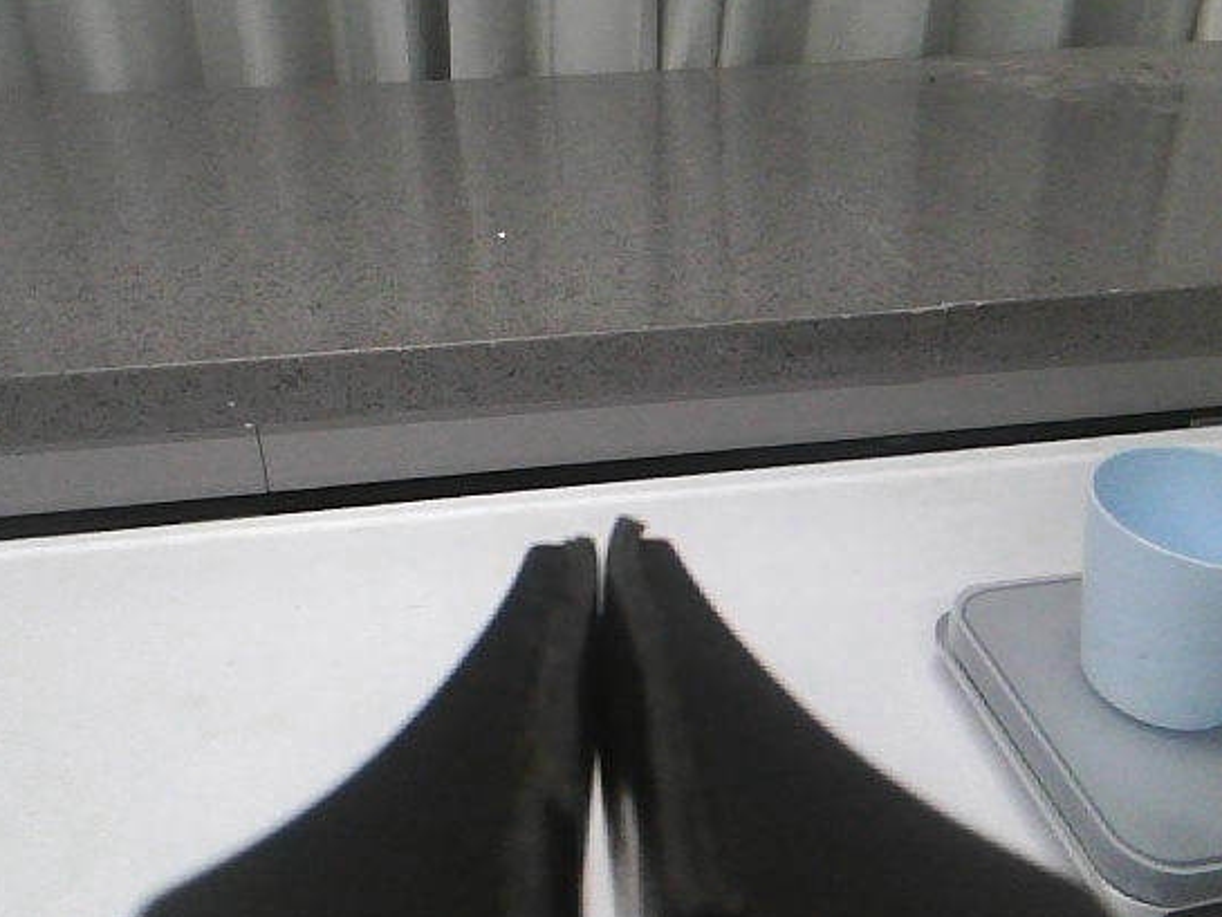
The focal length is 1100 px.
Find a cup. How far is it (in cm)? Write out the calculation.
Location: (1171, 655)
Opposite edges: (1188, 730), (1205, 452)
Span in pixels = sqrt((1205 - 1188)**2 + (730 - 452)**2) = 279 px
Actual span ~ 9.8 cm
Distance = focal length * actual span / span in pixels = 1100 * 9.8 / 279 = 38.6 cm
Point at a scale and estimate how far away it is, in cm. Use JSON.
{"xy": [1187, 828], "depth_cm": 36.2}
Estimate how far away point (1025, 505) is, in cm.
59.1
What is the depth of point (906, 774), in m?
0.43
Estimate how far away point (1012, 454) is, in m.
0.64
